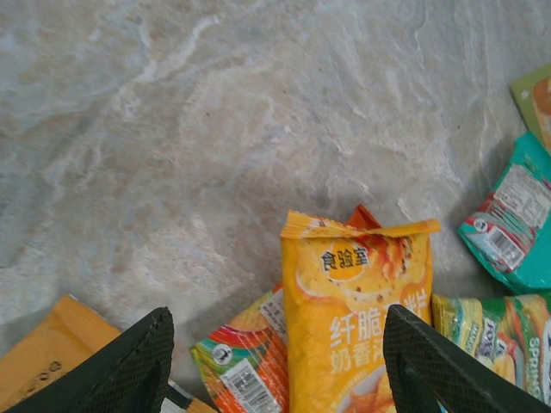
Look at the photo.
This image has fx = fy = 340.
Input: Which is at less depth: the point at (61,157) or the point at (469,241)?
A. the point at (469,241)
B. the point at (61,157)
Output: B.
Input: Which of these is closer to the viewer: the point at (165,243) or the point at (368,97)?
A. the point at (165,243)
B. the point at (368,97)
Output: A.
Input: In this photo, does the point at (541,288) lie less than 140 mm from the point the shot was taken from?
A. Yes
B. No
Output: B.
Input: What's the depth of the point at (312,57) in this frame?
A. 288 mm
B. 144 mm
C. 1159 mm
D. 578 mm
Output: A.
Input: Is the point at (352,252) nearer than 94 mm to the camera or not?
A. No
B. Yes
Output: A.
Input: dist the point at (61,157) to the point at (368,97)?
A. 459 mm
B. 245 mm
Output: B.
